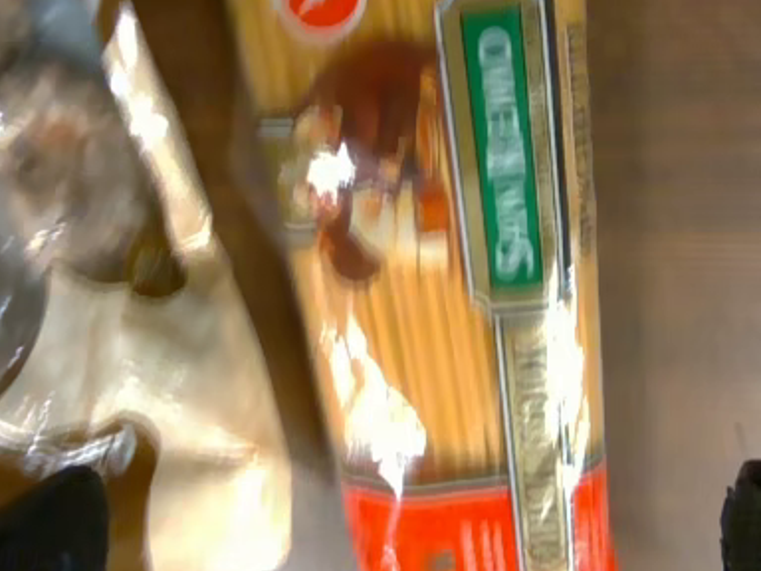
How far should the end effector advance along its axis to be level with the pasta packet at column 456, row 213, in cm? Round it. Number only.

8

